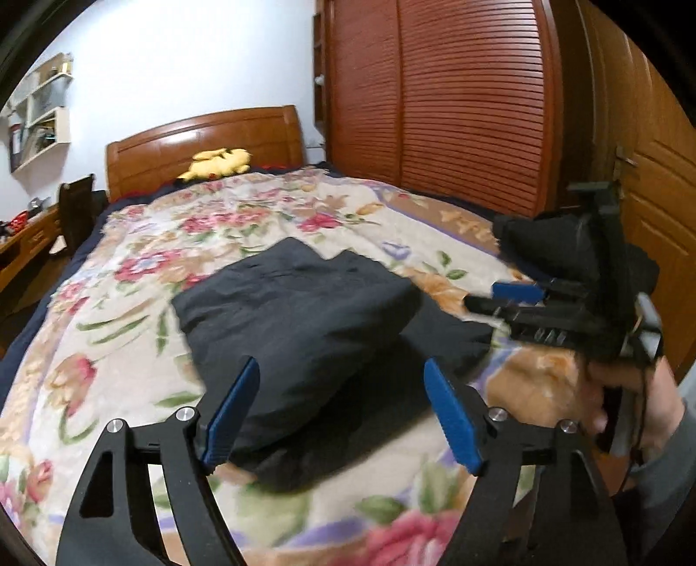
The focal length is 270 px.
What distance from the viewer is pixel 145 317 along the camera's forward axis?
38.9 cm

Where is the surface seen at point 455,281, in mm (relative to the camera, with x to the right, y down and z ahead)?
(210, -21, 468)

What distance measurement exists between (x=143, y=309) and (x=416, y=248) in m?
0.583

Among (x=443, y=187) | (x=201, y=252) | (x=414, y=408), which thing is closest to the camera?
(x=414, y=408)

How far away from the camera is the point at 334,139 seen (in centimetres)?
147.8

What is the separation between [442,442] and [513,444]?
0.170 meters

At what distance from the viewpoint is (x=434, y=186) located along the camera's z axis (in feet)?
3.071

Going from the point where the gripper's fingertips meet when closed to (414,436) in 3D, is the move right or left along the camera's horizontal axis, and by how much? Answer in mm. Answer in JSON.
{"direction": "right", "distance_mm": 67}

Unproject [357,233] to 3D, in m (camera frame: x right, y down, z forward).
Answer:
(0.039, -0.147, 0.652)

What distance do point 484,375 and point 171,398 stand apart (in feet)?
1.226

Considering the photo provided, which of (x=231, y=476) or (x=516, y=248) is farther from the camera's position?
(x=516, y=248)

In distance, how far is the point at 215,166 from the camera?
1.332 metres

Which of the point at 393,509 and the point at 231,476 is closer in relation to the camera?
the point at 393,509

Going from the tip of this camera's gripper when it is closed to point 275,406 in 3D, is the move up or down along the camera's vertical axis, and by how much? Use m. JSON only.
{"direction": "down", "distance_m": 0.042}

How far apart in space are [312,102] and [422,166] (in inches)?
51.30

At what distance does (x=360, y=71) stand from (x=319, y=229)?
103.3 cm

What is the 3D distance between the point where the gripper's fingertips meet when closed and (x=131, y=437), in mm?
101

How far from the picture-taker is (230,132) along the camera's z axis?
4.699ft

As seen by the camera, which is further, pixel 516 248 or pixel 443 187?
pixel 443 187

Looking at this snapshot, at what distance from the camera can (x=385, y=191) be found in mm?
822

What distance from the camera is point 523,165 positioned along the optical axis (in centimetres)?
58.8

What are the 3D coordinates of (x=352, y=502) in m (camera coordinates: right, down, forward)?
(0.008, 0.168, 0.169)

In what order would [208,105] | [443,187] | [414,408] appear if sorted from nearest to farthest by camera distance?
[414,408], [443,187], [208,105]

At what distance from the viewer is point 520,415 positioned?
0.218m

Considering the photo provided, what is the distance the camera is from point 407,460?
19.8 centimetres

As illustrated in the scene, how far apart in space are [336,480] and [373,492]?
3.2cm

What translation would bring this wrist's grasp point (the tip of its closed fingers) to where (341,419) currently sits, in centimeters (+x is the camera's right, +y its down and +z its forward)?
(-0.1, 8.1, 9.8)
